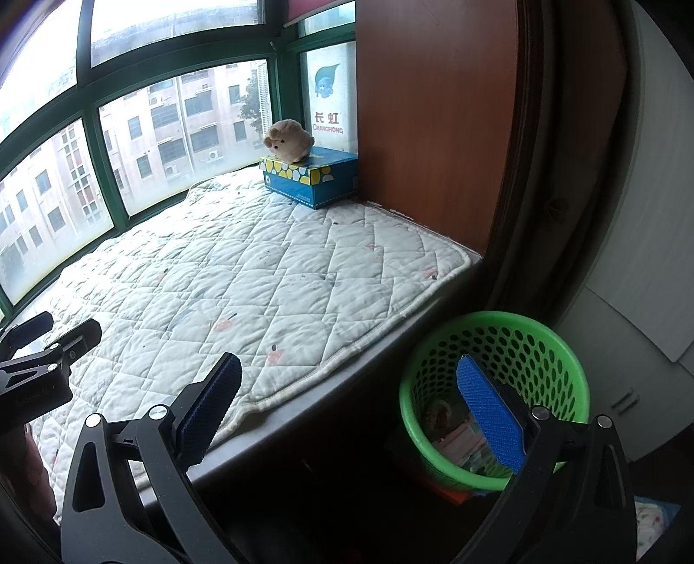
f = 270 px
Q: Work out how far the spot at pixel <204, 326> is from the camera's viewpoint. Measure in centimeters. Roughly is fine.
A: 31 centimeters
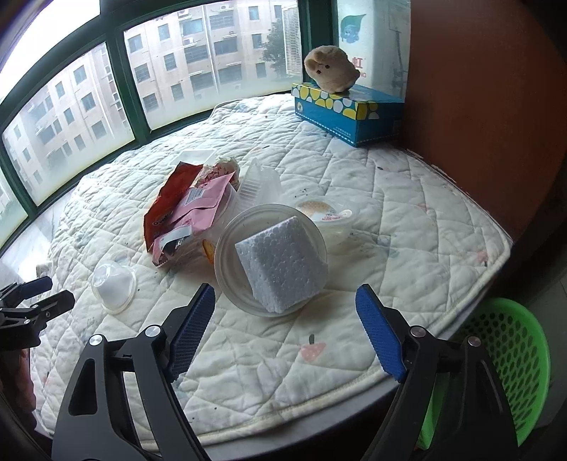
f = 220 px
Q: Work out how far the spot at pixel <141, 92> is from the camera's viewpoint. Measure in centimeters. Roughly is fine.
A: 46 centimeters
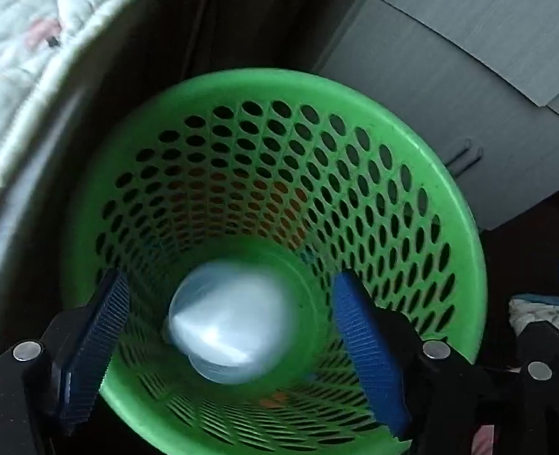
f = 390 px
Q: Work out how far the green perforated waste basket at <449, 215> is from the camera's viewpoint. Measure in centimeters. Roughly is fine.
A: 27 centimeters
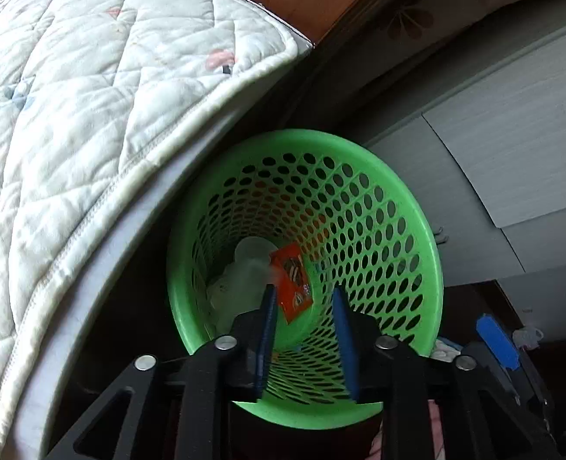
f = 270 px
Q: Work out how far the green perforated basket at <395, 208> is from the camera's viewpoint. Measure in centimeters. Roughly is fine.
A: 29 centimeters
